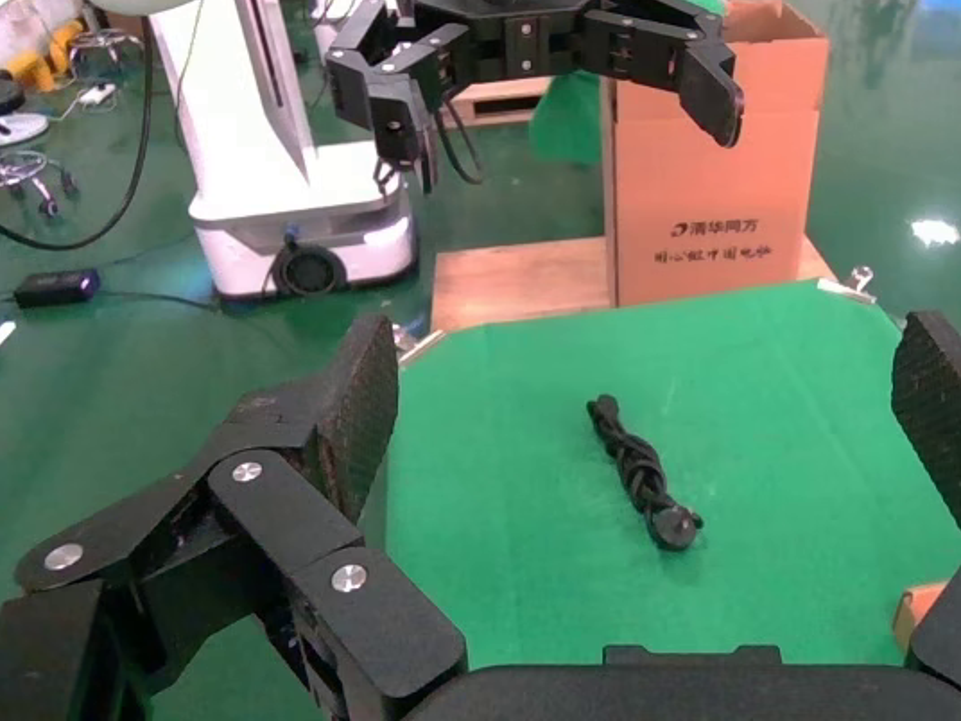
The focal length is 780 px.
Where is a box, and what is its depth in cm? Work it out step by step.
Location: (709, 201)
Edges: (603, 155), (814, 147)
Size in the image = √((814 - 603)² + (155 - 147)²) = 211 px
Real size ≈ 41.3 cm
Distance = focal length · real size / size in the image = 780 · 41.3 / 211 = 152.7 cm
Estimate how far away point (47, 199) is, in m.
2.834
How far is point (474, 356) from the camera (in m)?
0.906
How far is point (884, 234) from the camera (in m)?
2.459
